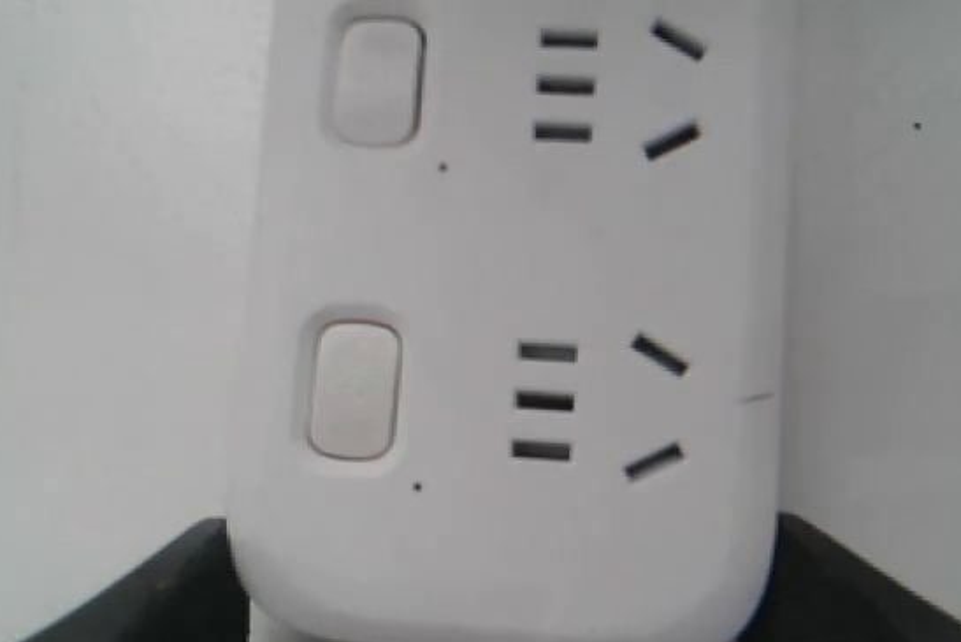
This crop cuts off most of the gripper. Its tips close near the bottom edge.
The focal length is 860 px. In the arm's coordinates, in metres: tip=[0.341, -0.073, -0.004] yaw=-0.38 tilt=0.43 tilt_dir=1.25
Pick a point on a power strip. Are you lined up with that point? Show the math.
Power strip: at (494, 530)
Going straight down, the gripper lands at: (502, 613)
Offset right in the image ≈ -0.001 m
Offset up in the image ≈ 0.013 m
Image right, in the arm's axes = (cos(yaw), sin(yaw)) = (cos(-0.38), sin(-0.38)) = (0.929, -0.371)
Image up, in the arm's axes = (-sin(yaw), cos(yaw)) = (0.371, 0.929)
Move = offset right * image right + offset up * image up = -0.001 * (0.929, -0.371) + 0.013 * (0.371, 0.929) = (0.004, 0.012) m
Target = tip + move = (0.341, -0.073) + (0.004, 0.012) = (0.345, -0.061) m
Length of the move = sqrt(0.004^2 + 0.012^2) = 0.013 m
Lined up (within 0.02 m)? 0.013 < 0.02, so yes
